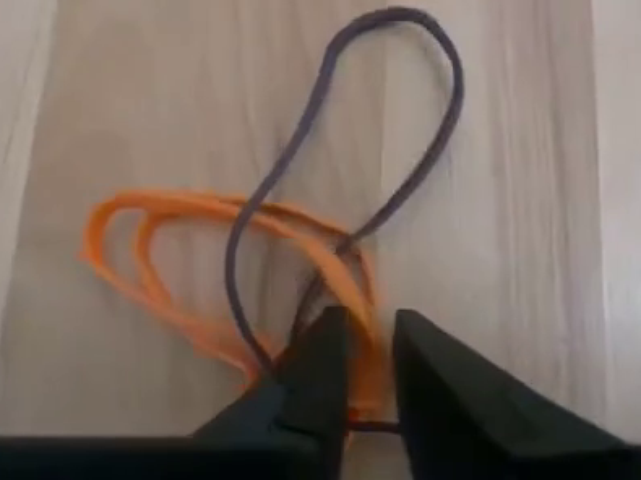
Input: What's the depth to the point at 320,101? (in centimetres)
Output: around 12.7 centimetres
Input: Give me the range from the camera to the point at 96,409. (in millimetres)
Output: around 123 millimetres
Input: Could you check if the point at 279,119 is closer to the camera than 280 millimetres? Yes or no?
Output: yes
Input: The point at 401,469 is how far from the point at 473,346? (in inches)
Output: around 1.2 inches
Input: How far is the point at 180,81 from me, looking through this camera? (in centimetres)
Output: around 13.6 centimetres
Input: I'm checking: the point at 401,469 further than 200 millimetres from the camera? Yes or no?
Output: no
